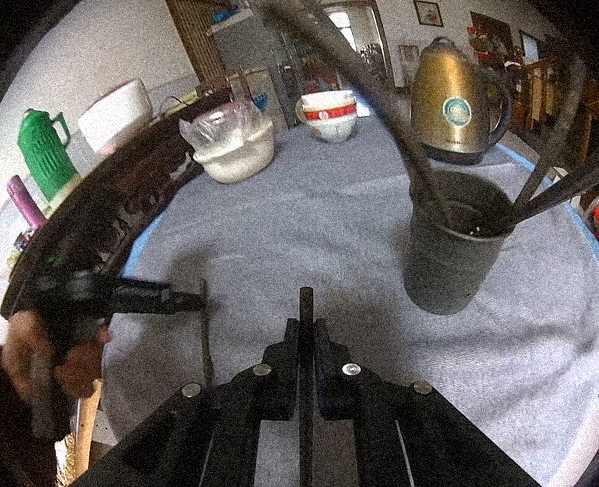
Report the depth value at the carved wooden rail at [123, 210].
39.0 centimeters.
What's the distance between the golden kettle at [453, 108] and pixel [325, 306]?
35.4 centimeters.
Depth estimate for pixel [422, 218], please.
12.4 centimeters.
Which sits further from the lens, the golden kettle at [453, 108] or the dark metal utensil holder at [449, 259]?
The golden kettle.
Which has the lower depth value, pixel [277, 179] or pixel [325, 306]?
Pixel [325, 306].
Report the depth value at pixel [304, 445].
8.9 centimeters.
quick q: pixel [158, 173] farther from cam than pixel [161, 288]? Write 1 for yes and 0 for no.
1
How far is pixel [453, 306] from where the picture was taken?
15.7 centimeters.
